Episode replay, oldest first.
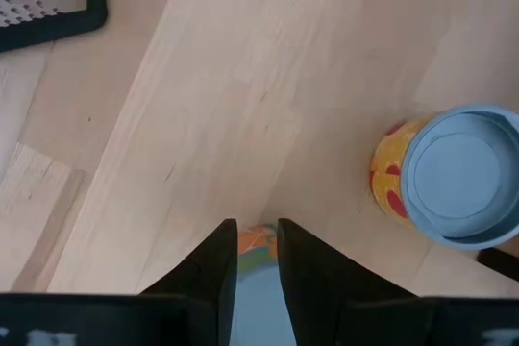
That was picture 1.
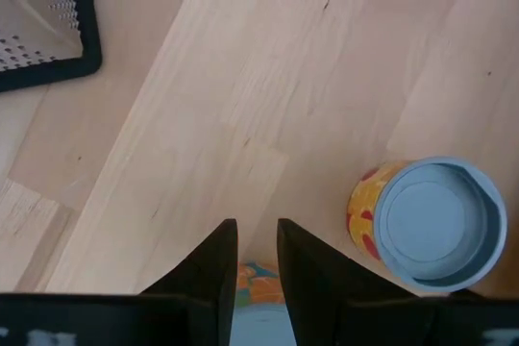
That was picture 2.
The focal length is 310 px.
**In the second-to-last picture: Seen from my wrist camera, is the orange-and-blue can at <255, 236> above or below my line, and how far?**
down by 2.4 centimetres

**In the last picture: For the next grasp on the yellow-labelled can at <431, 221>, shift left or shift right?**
right

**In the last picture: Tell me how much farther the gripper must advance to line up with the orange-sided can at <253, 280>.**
3.0 centimetres

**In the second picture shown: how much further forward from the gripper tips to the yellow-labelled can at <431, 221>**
4.2 centimetres

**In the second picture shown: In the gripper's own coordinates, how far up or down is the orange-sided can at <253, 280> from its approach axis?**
down by 4.5 centimetres

